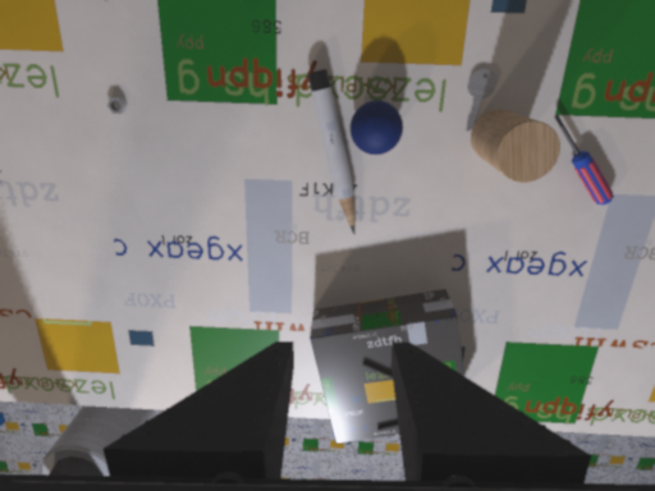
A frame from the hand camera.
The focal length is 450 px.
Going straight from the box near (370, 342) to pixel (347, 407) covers 78 mm.
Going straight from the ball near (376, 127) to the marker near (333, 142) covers 46 mm.
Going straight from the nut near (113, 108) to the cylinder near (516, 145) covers 324 mm.
